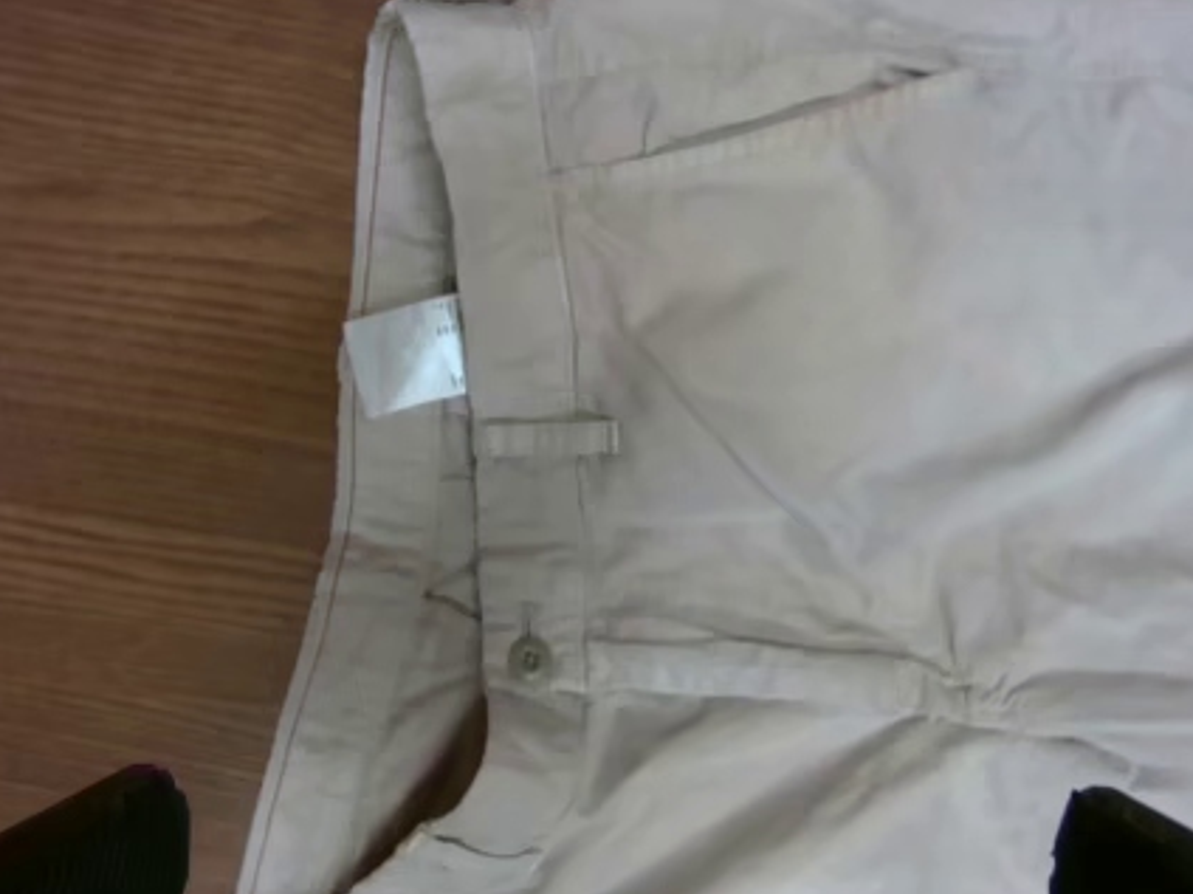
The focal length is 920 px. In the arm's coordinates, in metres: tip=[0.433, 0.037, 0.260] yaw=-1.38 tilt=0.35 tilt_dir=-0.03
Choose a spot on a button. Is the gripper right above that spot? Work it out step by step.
Button: at (531, 661)
Where the gripper would land: (570, 505)
Error right in the image ≈ -0.015 m
Error up in the image ≈ -0.062 m
Image right, in the arm's axes = (cos(yaw), sin(yaw)) = (cos(-1.38), sin(-1.38)) = (0.190, -0.982)
Image up, in the arm's axes = (-sin(yaw), cos(yaw)) = (0.982, 0.190)
Move = error right · image right + error up · image up = -0.015 · (0.190, -0.982) + (-0.062) · (0.982, 0.190) = (-0.064, 0.003) m
Target = tip + move = (0.433, 0.037) + (-0.064, 0.003) = (0.369, 0.040) m
Length of the move = √((-0.064)² + 0.003²) = 0.064 m
Lined up (within 0.02 m)? 0.064 ≥ 0.02, so no
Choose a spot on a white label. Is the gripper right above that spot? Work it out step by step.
White label: at (407, 353)
Where the gripper would land: (570, 505)
Error right in the image ≈ -0.061 m
Error up in the image ≈ 0.059 m
Image right, in the arm's axes = (cos(yaw), sin(yaw)) = (cos(-1.38), sin(-1.38)) = (0.190, -0.982)
Image up, in the arm's axes = (-sin(yaw), cos(yaw)) = (0.982, 0.190)
Move = error right · image right + error up · image up = -0.061 · (0.190, -0.982) + 0.059 · (0.982, 0.190) = (0.046, 0.071) m
Target = tip + move = (0.433, 0.037) + (0.046, 0.071) = (0.479, 0.108) m
Length of the move = √(0.046² + 0.071²) = 0.085 m
Lined up (within 0.02 m)? 0.085 ≥ 0.02, so no
